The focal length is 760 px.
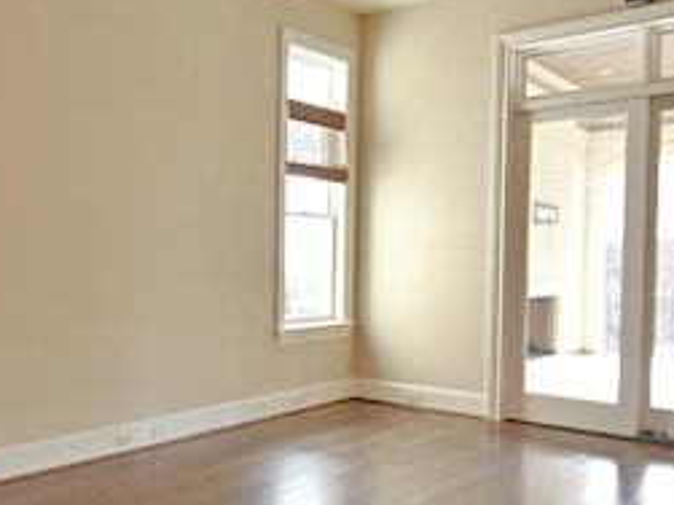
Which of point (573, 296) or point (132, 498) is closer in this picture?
point (132, 498)

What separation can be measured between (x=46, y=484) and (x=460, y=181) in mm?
3994

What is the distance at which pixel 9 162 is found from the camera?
13.3 feet

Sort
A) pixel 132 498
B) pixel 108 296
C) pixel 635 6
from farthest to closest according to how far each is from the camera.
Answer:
pixel 635 6 → pixel 108 296 → pixel 132 498

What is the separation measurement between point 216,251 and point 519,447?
2.48 meters

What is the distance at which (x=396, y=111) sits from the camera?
6.77 meters

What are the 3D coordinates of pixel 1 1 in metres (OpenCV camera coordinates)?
(-1.85, -1.37, 4.02)

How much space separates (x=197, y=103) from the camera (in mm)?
5351

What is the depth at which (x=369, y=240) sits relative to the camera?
6.91m

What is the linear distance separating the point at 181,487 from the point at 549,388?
10.4ft

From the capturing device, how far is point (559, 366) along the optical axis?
6.06 metres

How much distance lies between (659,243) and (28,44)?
172 inches

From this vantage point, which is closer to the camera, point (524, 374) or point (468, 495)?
point (468, 495)

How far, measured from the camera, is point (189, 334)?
5261 millimetres

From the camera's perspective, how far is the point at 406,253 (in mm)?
6702

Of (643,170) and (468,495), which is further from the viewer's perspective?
(643,170)

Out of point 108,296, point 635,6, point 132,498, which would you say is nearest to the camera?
point 132,498

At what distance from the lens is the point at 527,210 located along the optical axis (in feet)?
20.5

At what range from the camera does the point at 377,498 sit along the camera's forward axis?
161 inches

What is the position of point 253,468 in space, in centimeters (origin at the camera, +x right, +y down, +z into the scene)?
(-52, 131, 452)

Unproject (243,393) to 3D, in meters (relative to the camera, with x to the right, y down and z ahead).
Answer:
(-0.74, 1.08, 5.73)

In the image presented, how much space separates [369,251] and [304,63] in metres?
1.71

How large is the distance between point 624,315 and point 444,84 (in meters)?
2.28
